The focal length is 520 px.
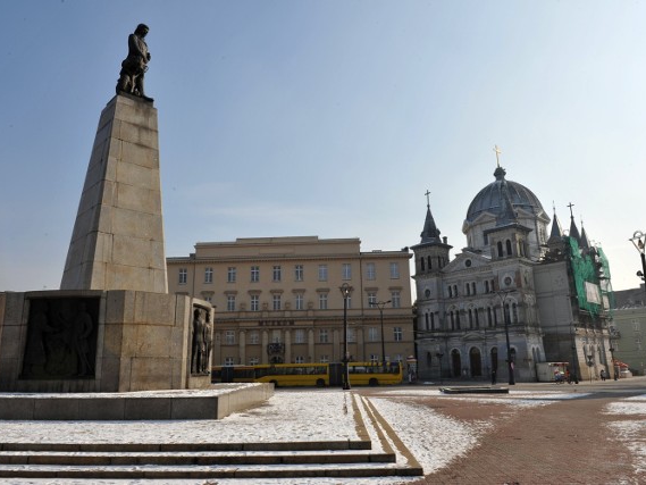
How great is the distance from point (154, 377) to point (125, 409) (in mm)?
1991

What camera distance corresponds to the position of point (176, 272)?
64.9 meters

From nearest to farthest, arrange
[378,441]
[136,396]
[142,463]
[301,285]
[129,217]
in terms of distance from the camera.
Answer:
[142,463]
[378,441]
[136,396]
[129,217]
[301,285]

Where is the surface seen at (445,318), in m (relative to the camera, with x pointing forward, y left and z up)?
(71.06, -16.96, -10.53)

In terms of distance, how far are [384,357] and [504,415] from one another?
39.5 m

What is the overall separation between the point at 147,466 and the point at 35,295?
729 centimetres

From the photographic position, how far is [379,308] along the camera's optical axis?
59.8 m

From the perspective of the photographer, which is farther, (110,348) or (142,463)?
(110,348)

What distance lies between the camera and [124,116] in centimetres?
1589

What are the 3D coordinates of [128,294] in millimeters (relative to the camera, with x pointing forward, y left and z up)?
(12882, 4803, -1296)

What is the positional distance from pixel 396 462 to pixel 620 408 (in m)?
13.4

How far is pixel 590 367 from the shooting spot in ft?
219

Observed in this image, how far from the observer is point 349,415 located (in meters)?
13.4

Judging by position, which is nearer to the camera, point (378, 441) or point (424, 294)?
point (378, 441)

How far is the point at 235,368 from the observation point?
145 ft

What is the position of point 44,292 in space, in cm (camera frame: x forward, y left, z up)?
(1295, 690, -124)

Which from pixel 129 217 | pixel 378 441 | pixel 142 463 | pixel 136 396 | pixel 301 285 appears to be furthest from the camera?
pixel 301 285

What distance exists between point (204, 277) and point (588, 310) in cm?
5145

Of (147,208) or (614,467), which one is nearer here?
(614,467)

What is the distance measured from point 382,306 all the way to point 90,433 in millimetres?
53308

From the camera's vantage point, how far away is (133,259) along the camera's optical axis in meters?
14.7

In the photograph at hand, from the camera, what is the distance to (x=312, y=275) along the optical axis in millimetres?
63690

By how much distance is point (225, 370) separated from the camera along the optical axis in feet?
144
